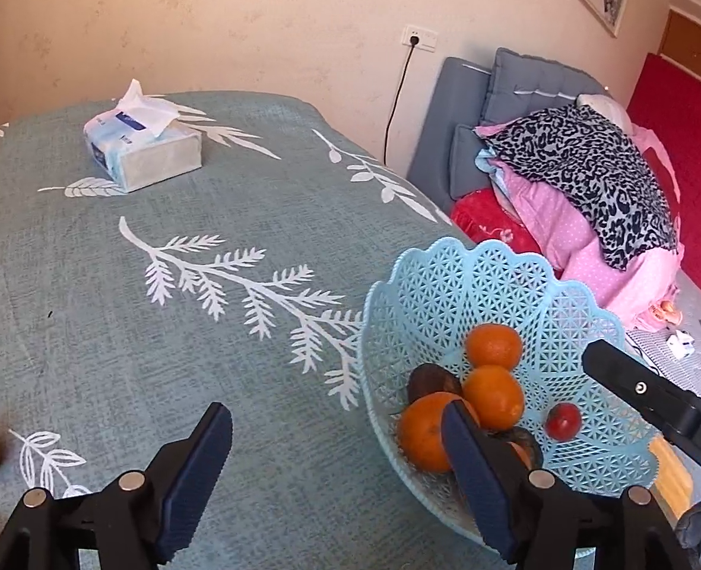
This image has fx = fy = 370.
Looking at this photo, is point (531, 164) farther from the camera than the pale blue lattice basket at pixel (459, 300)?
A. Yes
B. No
A.
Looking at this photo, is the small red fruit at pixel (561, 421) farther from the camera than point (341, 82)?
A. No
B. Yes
A.
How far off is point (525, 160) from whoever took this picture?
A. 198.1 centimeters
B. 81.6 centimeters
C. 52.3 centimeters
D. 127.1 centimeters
D.
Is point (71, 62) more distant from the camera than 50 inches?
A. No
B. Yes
A.
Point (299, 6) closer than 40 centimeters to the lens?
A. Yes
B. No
B.
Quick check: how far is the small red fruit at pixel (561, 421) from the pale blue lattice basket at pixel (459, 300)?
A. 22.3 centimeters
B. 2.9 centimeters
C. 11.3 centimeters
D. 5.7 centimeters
C.
